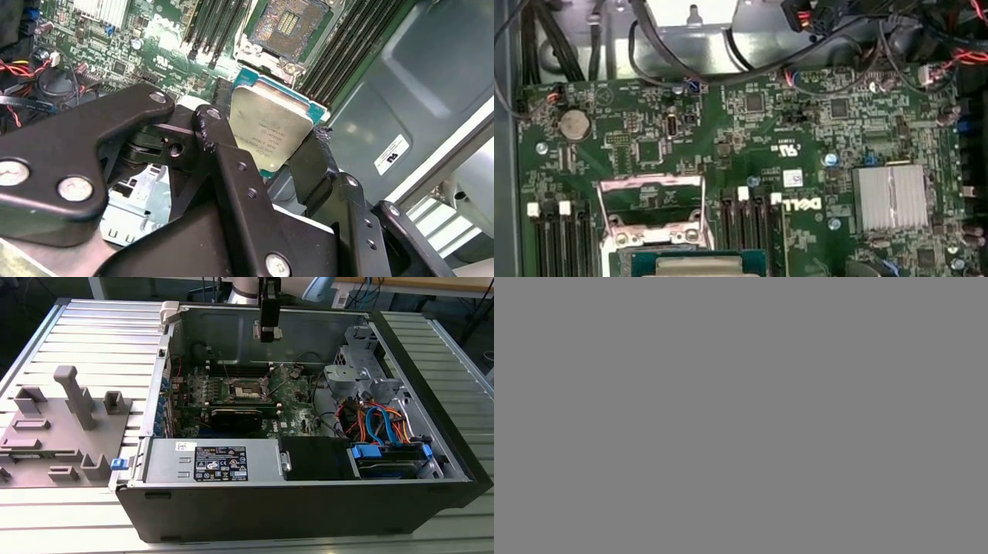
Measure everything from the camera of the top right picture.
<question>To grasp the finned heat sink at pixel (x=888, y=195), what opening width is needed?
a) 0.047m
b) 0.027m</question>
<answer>a</answer>
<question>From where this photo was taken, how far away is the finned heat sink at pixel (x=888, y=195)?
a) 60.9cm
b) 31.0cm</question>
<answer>b</answer>
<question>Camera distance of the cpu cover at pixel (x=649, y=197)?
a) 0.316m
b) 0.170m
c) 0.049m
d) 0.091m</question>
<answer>a</answer>
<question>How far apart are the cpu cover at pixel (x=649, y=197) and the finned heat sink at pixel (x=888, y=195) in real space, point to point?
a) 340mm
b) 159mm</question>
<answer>b</answer>
